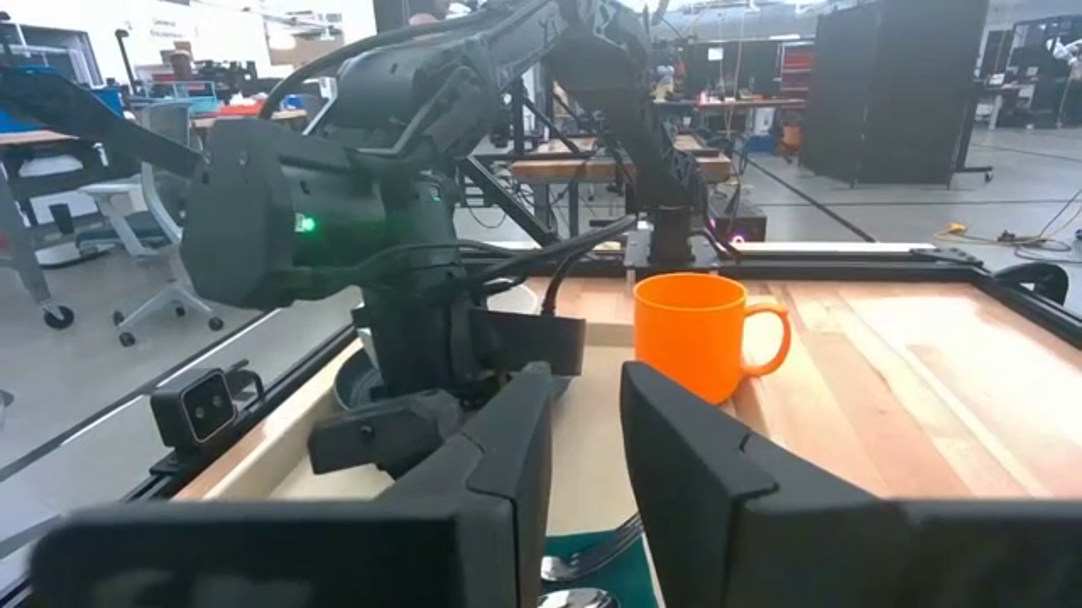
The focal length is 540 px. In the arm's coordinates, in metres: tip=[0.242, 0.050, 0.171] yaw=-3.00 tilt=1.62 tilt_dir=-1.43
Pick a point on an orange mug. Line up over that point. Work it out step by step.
Orange mug: pixel (704, 313)
Spot straight below the gripper: below the image
Error right in the image ≈ 0.102 m
Error up in the image ≈ 0.274 m
Image right, in the arm's axes = (cos(yaw), sin(yaw)) = (cos(-3.00), sin(-3.00)) = (-0.990, -0.141)
Image up, in the arm's axes = (-sin(yaw), cos(yaw)) = (0.141, -0.990)
Move = error right * image right + error up * image up = 0.102 * (-0.990, -0.141) + 0.274 * (0.141, -0.990) = (-0.062, -0.286) m
Goal = tip + move = (0.242, 0.050) + (-0.062, -0.286) = (0.180, -0.236) m
Distance to move = sqrt((-0.062)^2 + (-0.286)^2) = 0.293 m
Already lined up (within 0.02 m)? 0.293 >= 0.02, so no
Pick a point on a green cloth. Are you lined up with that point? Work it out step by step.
Green cloth: pixel (621, 576)
Spot straight below the gripper: below the image
Error right in the image ≈ 0.022 m
Error up in the image ≈ 0.124 m
Image right, in the arm's axes = (cos(yaw), sin(yaw)) = (cos(-3.00), sin(-3.00)) = (-0.990, -0.141)
Image up, in the arm's axes = (-sin(yaw), cos(yaw)) = (0.141, -0.990)
Move = error right * image right + error up * image up = 0.022 * (-0.990, -0.141) + 0.124 * (0.141, -0.990) = (-0.004, -0.126) m
Goal = tip + move = (0.242, 0.050) + (-0.004, -0.126) = (0.238, -0.076) m
Distance to move = sqrt((-0.004)^2 + (-0.126)^2) = 0.126 m
Lined up (within 0.02 m)? 0.126 >= 0.02, so no
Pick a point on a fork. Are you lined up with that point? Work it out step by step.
Fork: pixel (562, 568)
Spot straight below the gripper: below the image
Error right in the image ≈ -0.009 m
Error up in the image ≈ 0.131 m
Image right, in the arm's axes = (cos(yaw), sin(yaw)) = (cos(-3.00), sin(-3.00)) = (-0.990, -0.141)
Image up, in the arm's axes = (-sin(yaw), cos(yaw)) = (0.141, -0.990)
Move = error right * image right + error up * image up = -0.009 * (-0.990, -0.141) + 0.131 * (0.141, -0.990) = (0.027, -0.128) m
Goal = tip + move = (0.242, 0.050) + (0.027, -0.128) = (0.269, -0.078) m
Distance to move = sqrt(0.027^2 + (-0.128)^2) = 0.131 m
Lined up (within 0.02 m)? 0.131 >= 0.02, so no
